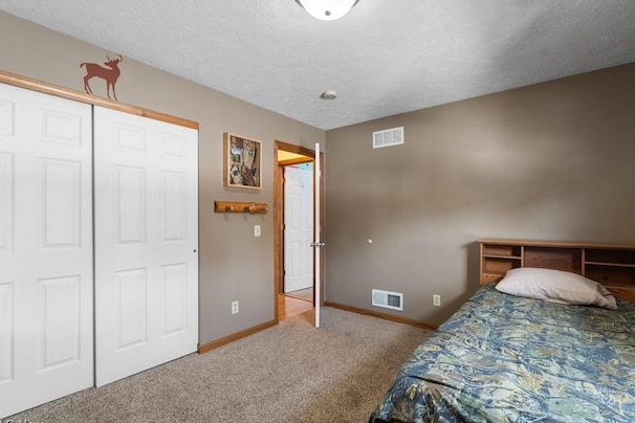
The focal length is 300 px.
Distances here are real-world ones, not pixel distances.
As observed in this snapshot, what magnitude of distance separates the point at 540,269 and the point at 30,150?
141 inches

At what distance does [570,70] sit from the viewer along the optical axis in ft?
7.76

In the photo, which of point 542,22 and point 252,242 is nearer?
point 542,22

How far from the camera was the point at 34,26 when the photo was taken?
185 centimetres

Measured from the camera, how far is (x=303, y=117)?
139 inches

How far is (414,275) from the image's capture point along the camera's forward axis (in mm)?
3279

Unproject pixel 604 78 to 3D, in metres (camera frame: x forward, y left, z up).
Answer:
(2.34, -2.27, 1.06)

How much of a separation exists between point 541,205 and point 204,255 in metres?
3.00

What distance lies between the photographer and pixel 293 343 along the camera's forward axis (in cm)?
281

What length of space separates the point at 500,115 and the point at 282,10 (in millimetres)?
2216

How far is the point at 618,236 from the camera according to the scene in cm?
228

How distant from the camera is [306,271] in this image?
202 inches

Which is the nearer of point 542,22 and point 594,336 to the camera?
point 594,336

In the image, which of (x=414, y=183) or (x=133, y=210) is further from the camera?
(x=414, y=183)

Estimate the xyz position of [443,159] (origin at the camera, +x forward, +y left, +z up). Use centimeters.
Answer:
(310, -132, 54)

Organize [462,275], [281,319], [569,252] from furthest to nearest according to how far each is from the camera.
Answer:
[281,319] → [462,275] → [569,252]

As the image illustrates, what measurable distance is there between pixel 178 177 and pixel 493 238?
9.49 ft

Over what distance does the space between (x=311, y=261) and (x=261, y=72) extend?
341cm

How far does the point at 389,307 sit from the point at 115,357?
2647 millimetres

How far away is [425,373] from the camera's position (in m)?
1.11

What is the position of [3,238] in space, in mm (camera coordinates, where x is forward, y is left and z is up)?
(1765, 1838, -157)

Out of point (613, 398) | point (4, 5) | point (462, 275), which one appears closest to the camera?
point (613, 398)

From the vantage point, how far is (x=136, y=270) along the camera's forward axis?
2295 mm
